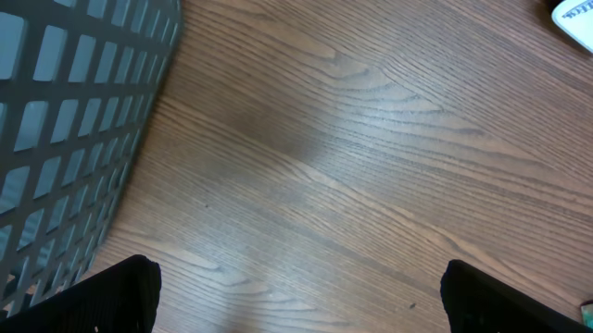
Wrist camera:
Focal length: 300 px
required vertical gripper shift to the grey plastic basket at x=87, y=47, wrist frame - 60 mm up
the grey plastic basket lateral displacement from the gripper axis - 113 mm to the left
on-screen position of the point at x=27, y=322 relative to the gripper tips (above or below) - below
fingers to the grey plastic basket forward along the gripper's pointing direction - 101 mm
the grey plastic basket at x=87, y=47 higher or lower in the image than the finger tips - higher
